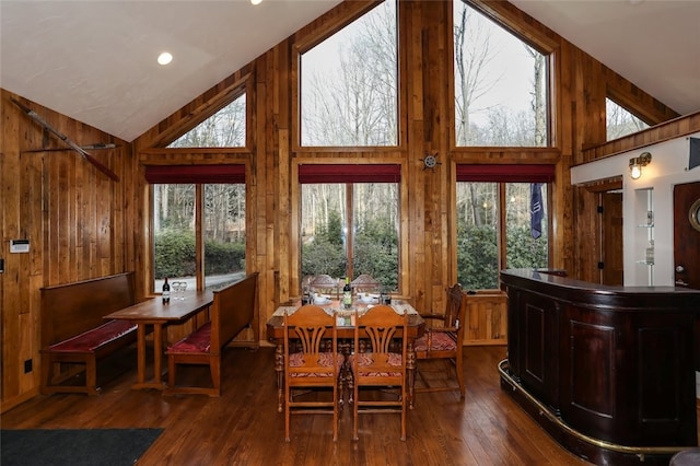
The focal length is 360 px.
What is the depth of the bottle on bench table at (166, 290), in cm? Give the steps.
Opposite edges: (166, 276), (166, 304)
Actual size ≈ 32.2 cm
Apparent size = 304 - 276 = 28 px
Depth = focal length · actual size / apparent size = 360 · 32.2 / 28 = 414.0 cm
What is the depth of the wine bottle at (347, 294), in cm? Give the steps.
Opposite edges: (347, 277), (347, 308)
Actual size ≈ 30.9 cm
Apparent size = 308 - 277 = 31 px
Depth = focal length · actual size / apparent size = 360 · 30.9 / 31 = 358.8 cm
